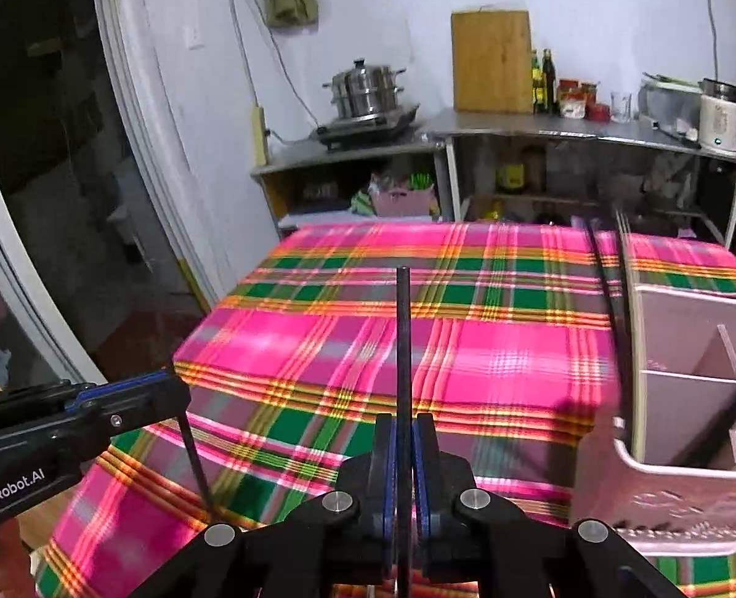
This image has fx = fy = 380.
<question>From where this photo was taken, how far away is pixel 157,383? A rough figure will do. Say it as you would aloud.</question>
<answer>fourteen centimetres</answer>
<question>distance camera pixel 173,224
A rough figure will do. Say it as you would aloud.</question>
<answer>one hundred twenty-five centimetres</answer>
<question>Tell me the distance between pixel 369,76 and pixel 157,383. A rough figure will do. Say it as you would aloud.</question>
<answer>one hundred thirty-three centimetres</answer>
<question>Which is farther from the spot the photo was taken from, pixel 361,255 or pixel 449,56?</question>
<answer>pixel 449,56</answer>
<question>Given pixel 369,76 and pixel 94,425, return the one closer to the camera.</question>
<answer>pixel 94,425</answer>
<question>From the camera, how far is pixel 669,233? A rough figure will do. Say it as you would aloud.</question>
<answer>ninety-six centimetres</answer>
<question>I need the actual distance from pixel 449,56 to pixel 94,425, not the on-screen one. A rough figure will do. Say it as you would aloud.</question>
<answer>one hundred sixty-three centimetres</answer>
